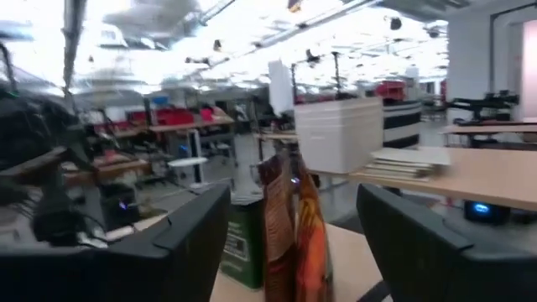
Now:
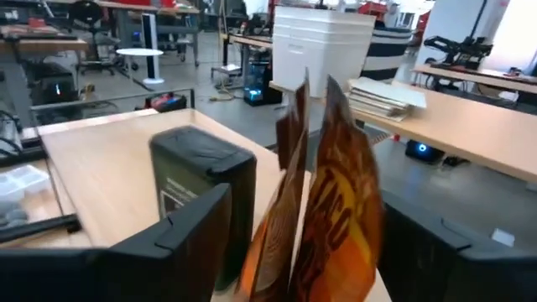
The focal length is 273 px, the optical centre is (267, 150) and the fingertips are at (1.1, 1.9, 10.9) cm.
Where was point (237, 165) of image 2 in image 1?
[256, 202]
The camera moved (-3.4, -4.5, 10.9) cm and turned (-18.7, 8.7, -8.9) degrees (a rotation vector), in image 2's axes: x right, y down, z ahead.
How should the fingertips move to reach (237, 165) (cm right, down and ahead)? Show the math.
Match in image 1: (256, 202)
Lens distortion: small
With the camera's turn undone = (256, 202) rotated by (18.7, -8.7, 8.9) degrees = (213, 107)
Shift in y = 107 - 165 = -58 px
Pixels from centre = 107 - 150 = -43 px
Depth = (focal length * move down - pixels from centre * move ahead) / shift = (273 * (-4.5) - (-43) * 10.9) / (-58) = (-1228.5 - (-468.7)) / (-58) = -759.8 / (-58) = 13.1 cm
Right of the camera = (x - centre x) * depth / focal length = (237 - 267) * 13.1 / 273 = -1.4 cm
Down from the camera = (y - centre y) * depth / focal length = (165 - 150) * 13.1 / 273 = 0.7 cm
From the fingertips = (right, down, depth) - fingertips = (-1.4, 0.7, 13.1) - (1.1, 1.9, 10.9) = (-2.5, -1.2, 2.2) cm
Is that point where the fingertips would close? no
